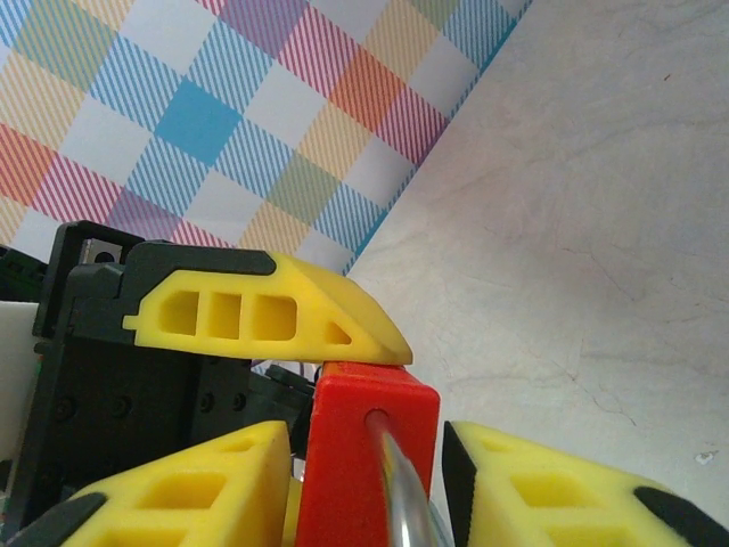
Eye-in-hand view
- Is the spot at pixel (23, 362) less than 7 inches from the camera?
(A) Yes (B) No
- A
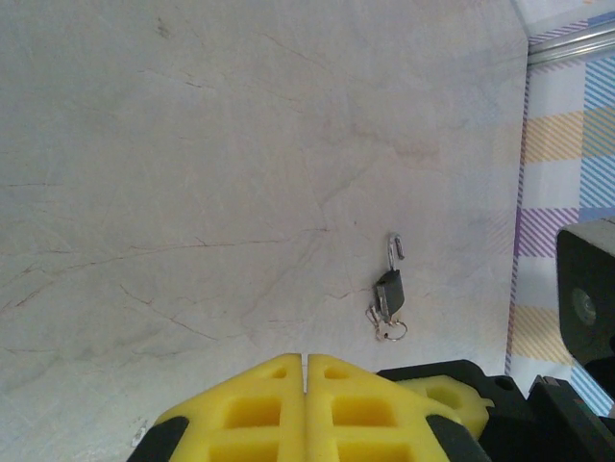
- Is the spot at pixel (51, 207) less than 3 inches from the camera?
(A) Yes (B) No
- B
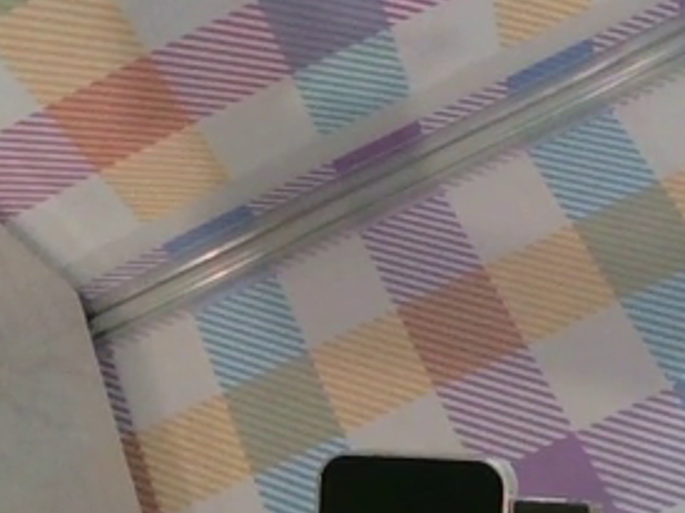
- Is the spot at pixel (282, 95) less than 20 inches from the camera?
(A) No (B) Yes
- A
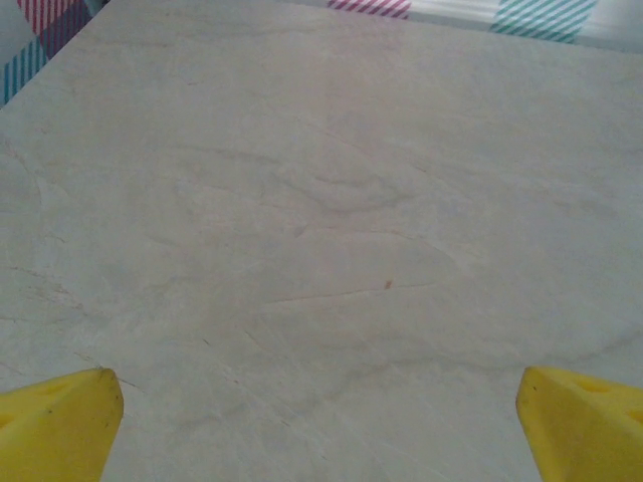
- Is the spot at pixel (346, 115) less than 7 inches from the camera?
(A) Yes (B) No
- B
